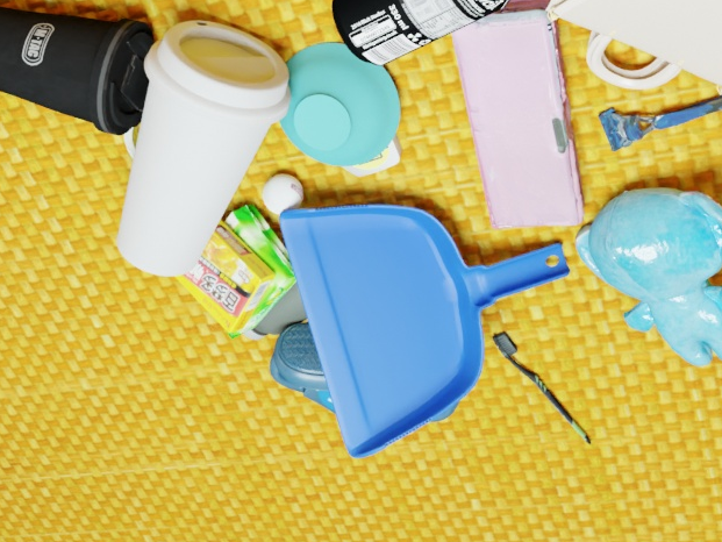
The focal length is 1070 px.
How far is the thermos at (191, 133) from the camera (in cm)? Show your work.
Edges: (219, 22), (177, 276)
True span parallel to the image plane ~ 23.5 cm
Span in the image = sqrt((219 - 177)**2 + (276 - 22)**2) = 257 px
Distance from the camera = focal length * true span / span in the image = 1070 * 23.5 / 257 = 97.8 cm
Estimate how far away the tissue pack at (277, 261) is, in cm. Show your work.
Edges: (251, 204), (272, 333)
True span parallel to the image plane ~ 13.3 cm
Span in the image = sqrt((272 - 251)**2 + (333 - 204)**2) = 131 px
Distance from the camera = focal length * true span / span in the image = 1070 * 13.3 / 131 = 108.6 cm
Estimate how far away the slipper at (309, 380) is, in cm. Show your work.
Edges: (276, 338), (442, 421)
True span parallel to the image plane ~ 20.3 cm
Span in the image = sqrt((442 - 276)**2 + (421 - 338)**2) = 186 px
Distance from the camera = focal length * true span / span in the image = 1070 * 20.3 / 186 = 116.8 cm
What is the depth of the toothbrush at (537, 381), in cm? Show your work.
Edges: (498, 332), (587, 443)
True span parallel to the image plane ~ 15.4 cm
Span in the image = sqrt((587 - 498)**2 + (443 - 332)**2) = 142 px
Distance from the camera = focal length * true span / span in the image = 1070 * 15.4 / 142 = 116.0 cm
